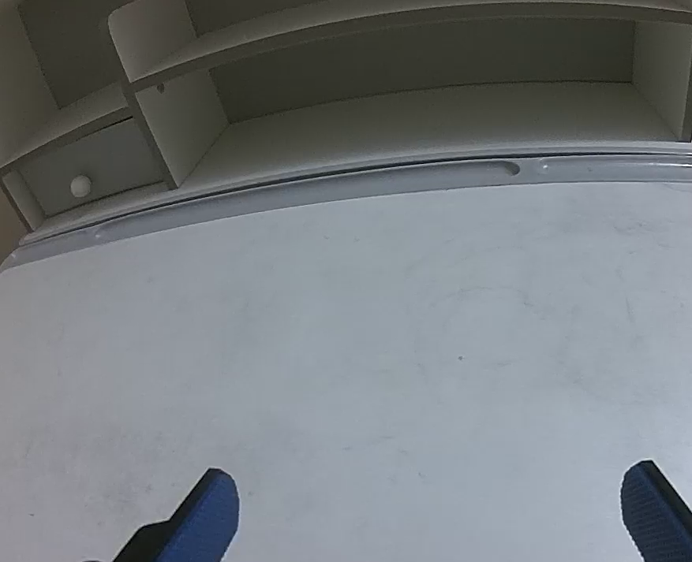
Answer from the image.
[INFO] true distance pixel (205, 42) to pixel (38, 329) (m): 0.303
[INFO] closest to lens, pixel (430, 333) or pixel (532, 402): pixel (532, 402)
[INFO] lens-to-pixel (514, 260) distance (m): 0.277
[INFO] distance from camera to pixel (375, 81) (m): 0.503
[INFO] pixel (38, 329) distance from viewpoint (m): 0.375
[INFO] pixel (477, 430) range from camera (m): 0.206
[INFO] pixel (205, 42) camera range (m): 0.421
